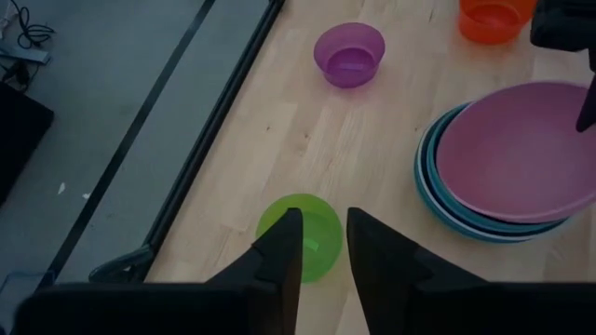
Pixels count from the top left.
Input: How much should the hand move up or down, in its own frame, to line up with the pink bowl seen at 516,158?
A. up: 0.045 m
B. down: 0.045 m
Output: B
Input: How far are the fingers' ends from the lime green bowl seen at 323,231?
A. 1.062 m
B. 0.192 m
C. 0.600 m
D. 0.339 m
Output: D
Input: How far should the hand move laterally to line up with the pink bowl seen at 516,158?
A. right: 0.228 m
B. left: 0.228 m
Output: A
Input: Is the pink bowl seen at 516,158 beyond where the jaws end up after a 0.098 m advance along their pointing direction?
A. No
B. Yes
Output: B
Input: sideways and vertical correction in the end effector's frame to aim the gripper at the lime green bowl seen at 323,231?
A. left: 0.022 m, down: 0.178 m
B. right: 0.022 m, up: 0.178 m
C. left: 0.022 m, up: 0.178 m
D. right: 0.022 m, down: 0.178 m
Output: D
